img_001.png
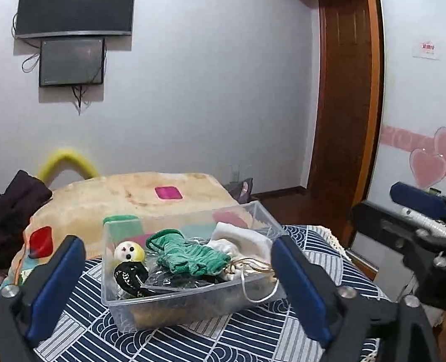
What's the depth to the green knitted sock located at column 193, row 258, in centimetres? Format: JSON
{"result_cm": 28.0}

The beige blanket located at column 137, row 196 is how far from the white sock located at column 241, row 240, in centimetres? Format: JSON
{"result_cm": 58.5}

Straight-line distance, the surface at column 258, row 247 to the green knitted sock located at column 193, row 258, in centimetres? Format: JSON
{"result_cm": 8.6}

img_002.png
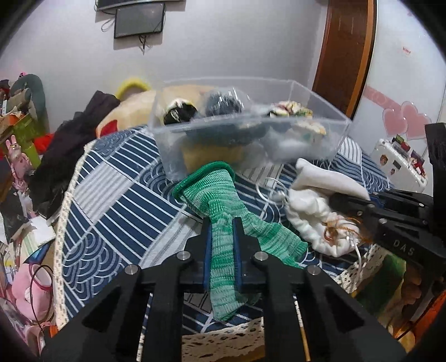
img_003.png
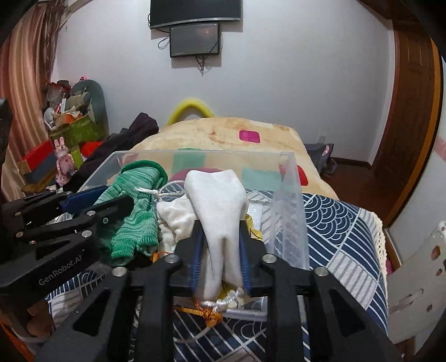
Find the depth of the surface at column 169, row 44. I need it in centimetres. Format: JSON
{"result_cm": 102.1}

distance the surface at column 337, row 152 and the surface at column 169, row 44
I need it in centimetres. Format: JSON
{"result_cm": 196.2}

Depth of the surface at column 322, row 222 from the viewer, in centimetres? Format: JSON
{"result_cm": 18.7}

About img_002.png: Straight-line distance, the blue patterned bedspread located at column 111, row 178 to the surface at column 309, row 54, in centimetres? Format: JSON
{"result_cm": 242.4}

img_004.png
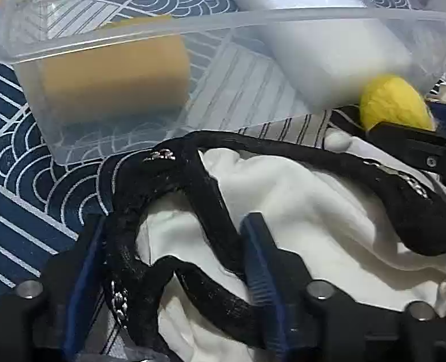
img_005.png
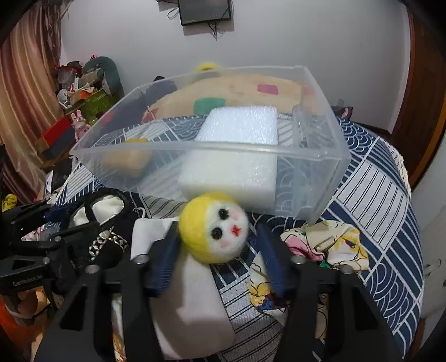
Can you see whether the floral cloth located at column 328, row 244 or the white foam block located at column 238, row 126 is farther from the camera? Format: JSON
{"result": "white foam block"}

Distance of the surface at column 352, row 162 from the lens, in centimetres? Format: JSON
{"result_cm": 14.1}

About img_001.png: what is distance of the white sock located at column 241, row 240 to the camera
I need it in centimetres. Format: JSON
{"result_cm": 33.5}

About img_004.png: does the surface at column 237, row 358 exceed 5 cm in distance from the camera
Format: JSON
{"result": true}

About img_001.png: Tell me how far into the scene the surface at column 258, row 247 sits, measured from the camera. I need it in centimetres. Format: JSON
{"result_cm": 31.7}

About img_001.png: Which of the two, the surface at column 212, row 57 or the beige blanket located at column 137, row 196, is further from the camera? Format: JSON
{"result": "surface at column 212, row 57"}

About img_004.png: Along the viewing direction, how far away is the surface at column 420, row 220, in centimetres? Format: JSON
{"result_cm": 10.3}

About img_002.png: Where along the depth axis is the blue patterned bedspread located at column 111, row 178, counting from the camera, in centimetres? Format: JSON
{"result_cm": 18.4}

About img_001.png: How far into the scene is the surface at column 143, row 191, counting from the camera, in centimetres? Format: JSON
{"result_cm": 87.7}

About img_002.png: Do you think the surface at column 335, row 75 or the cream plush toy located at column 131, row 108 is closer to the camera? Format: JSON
{"result": "cream plush toy located at column 131, row 108"}

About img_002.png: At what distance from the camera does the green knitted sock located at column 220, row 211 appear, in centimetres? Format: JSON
{"result_cm": 12.3}

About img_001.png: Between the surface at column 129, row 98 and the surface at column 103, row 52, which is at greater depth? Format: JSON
{"result": "surface at column 129, row 98"}

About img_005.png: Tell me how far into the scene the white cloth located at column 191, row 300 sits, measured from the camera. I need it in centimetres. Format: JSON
{"result_cm": 8.9}

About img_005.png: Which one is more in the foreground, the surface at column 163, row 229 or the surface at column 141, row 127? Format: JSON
{"result": "surface at column 163, row 229"}

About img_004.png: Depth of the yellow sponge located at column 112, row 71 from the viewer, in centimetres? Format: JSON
{"result_cm": 10.6}

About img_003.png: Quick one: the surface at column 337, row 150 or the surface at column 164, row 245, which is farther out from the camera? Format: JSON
{"result": "surface at column 337, row 150"}

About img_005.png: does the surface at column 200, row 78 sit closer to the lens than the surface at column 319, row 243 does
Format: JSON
{"result": false}

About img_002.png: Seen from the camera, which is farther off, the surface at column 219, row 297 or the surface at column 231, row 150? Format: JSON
{"result": "surface at column 231, row 150"}

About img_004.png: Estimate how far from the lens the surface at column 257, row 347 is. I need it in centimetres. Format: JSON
{"result_cm": 9.1}

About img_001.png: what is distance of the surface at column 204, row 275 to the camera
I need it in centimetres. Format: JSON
{"result_cm": 27.9}

